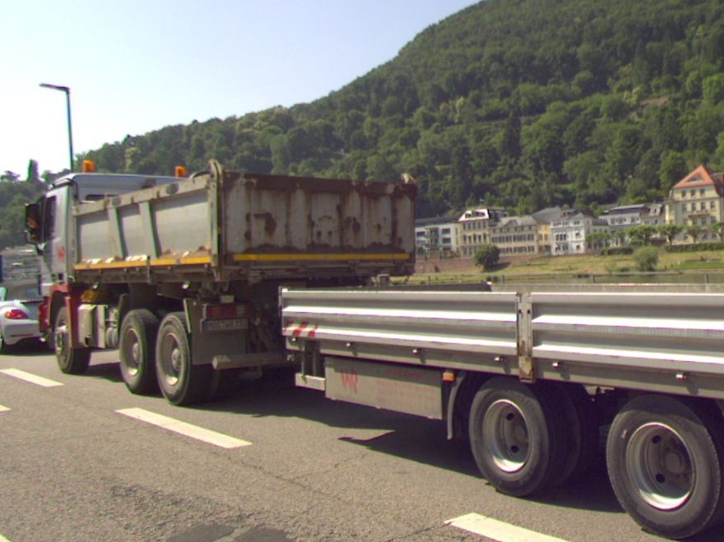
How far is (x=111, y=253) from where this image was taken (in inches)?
465

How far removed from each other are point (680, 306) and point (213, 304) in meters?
5.32

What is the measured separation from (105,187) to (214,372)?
5.26 meters

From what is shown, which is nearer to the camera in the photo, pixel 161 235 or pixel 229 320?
pixel 229 320

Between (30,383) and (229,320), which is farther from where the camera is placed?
(30,383)

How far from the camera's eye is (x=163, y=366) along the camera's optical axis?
10315 mm

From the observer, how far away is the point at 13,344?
1770cm

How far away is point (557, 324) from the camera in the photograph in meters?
4.87

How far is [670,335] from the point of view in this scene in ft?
13.5

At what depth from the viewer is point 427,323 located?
19.3 feet

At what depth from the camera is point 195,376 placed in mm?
9639

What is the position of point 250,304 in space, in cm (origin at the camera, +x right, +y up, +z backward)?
(-121, -36, -965)

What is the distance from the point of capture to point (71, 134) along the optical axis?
27957 mm

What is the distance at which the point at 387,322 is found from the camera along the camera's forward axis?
20.7ft

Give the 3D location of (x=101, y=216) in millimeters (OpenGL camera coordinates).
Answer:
(-3479, 732, -12024)

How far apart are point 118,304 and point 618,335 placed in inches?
352

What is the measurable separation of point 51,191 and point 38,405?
4.57 m

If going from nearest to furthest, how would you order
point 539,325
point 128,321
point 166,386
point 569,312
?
1. point 539,325
2. point 569,312
3. point 166,386
4. point 128,321

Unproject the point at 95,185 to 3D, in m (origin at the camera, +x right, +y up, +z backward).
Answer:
(-4.10, 1.32, -13.87)

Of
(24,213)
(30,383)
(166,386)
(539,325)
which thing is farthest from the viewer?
(24,213)

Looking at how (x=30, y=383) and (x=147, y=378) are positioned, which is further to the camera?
(x=30, y=383)

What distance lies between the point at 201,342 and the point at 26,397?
343 centimetres

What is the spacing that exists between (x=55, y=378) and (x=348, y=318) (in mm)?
8696
